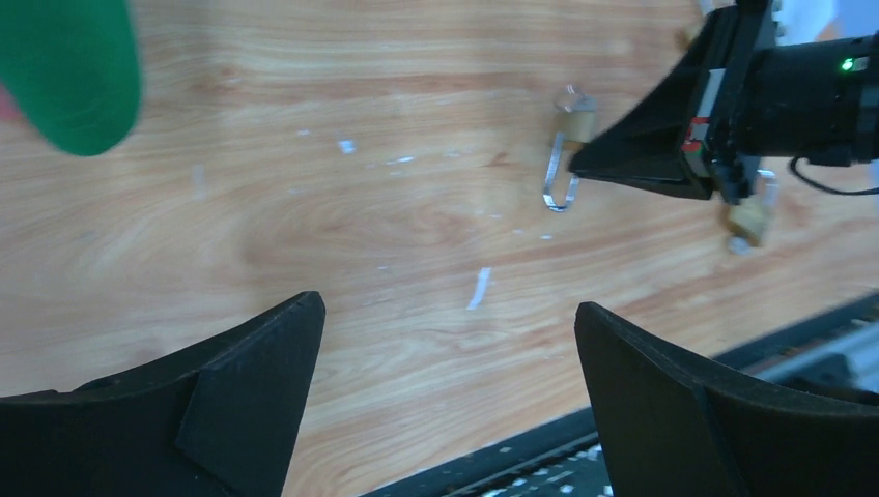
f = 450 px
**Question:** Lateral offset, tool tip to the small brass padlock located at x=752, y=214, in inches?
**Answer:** 11.5 in right

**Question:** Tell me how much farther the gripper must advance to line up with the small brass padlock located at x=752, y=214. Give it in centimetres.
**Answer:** 22.8 cm

